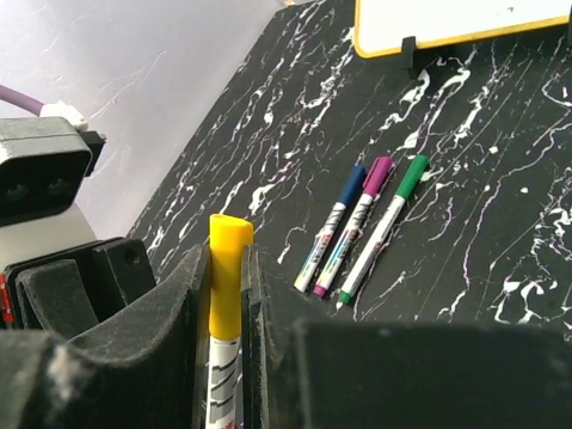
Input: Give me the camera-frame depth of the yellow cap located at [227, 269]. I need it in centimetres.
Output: around 14.2 cm
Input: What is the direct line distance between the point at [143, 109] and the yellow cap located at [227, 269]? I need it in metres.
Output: around 0.651 m
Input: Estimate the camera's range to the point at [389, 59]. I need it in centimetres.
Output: around 52.6 cm
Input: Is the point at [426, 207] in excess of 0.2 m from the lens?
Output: yes
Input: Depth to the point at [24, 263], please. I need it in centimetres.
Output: around 18.7 cm
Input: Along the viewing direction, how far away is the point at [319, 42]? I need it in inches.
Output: around 25.7 in
